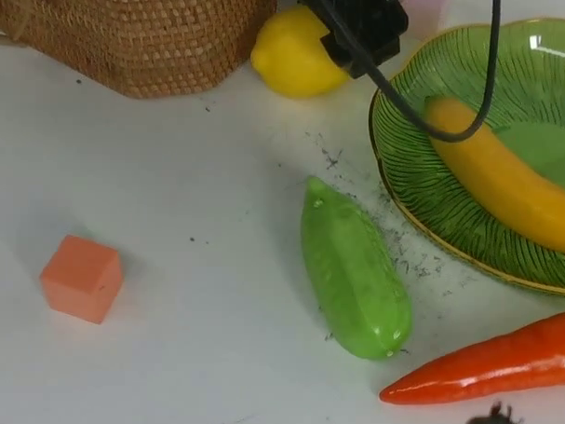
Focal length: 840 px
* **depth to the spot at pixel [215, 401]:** 48.8 centimetres
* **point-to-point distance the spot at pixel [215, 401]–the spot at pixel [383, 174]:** 18.8 centimetres
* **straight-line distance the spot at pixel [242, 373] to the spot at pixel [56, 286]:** 12.2 centimetres
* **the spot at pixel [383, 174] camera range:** 56.5 centimetres
